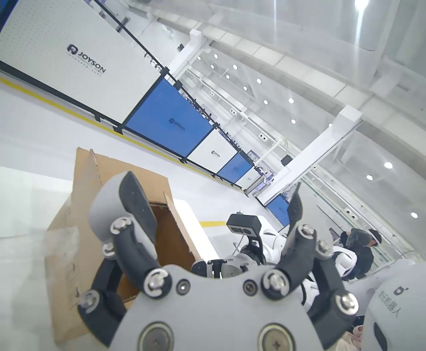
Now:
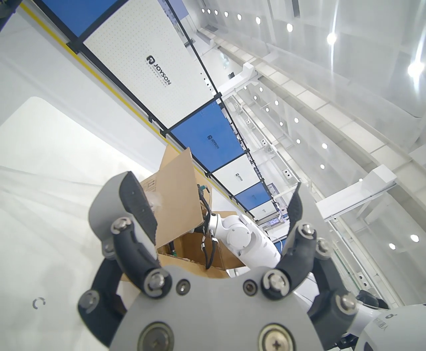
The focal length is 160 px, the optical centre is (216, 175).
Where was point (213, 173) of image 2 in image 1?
[188, 157]
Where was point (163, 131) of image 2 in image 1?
[118, 128]
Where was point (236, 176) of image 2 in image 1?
[212, 154]
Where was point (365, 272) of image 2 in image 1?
[351, 206]
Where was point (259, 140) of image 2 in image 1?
[228, 110]
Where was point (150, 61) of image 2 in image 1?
[73, 51]
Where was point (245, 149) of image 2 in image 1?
[213, 123]
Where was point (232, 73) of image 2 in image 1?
[181, 44]
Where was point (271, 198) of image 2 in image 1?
[253, 165]
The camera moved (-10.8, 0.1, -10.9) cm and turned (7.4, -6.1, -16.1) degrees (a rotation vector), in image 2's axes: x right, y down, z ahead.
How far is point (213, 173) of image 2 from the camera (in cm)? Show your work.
Match in image 1: (188, 157)
Lens distortion: small
Corrected for the turn = (188, 157) rotated by (-7.4, 6.1, 16.1) degrees = (208, 173)
Disparity in x = 208 − 213 = -5 px, too small to triangulate
Depth by eye ≈ 381.0 cm
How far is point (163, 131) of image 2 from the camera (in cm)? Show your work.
Match in image 1: (118, 128)
Lens distortion: small
Corrected for the turn = (118, 128) rotated by (-7.4, 6.1, 16.1) degrees = (155, 131)
Disparity in x = 155 − 163 = -8 px, too small to triangulate
Depth by eye ≈ 267.6 cm
